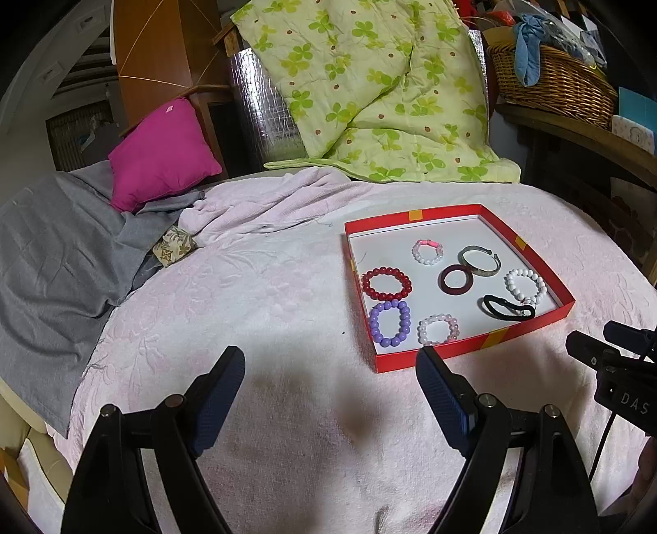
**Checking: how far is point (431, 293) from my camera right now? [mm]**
I'd say 291mm.

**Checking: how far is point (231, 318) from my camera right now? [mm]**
I'd say 328mm.

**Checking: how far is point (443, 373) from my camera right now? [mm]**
I'd say 88mm.

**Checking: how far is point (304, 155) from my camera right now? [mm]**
I'd say 911mm.

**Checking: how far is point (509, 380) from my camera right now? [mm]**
I'd say 185mm.

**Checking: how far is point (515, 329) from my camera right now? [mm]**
I'd say 204mm.

